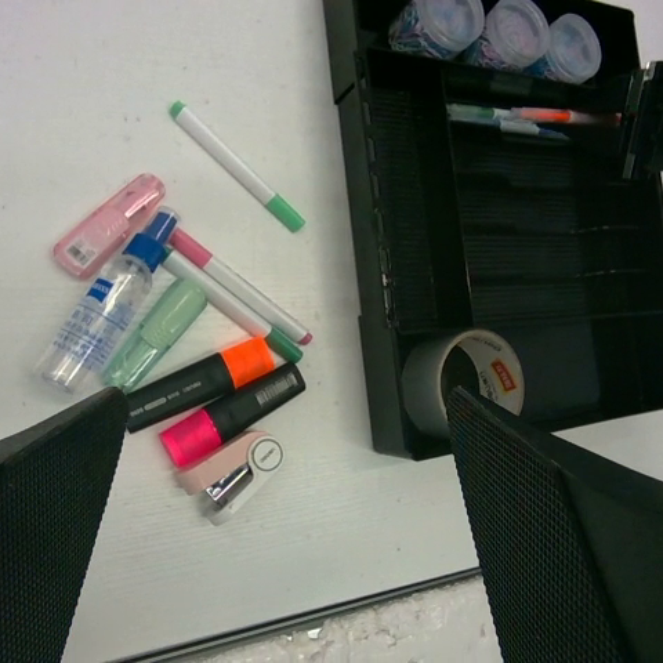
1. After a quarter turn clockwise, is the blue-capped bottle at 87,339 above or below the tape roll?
above
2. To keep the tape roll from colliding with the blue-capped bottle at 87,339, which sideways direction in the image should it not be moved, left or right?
left
